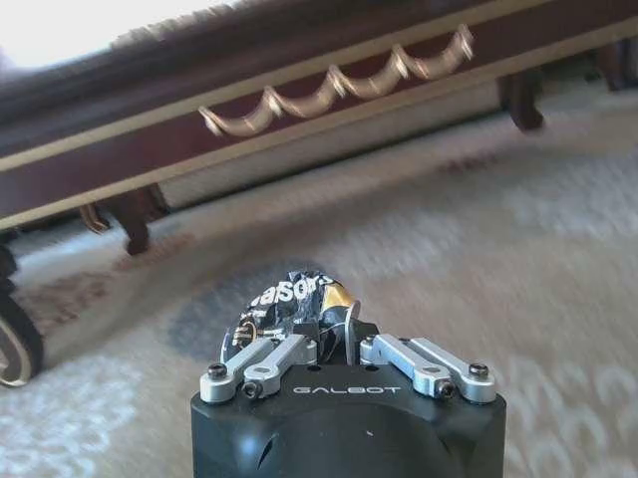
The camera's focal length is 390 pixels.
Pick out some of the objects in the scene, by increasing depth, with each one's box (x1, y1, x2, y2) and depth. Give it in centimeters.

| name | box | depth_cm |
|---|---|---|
| dark wooden furniture | [0, 0, 638, 254] | 62.7 |
| dark wooden furniture | [92, 186, 165, 255] | 142.0 |

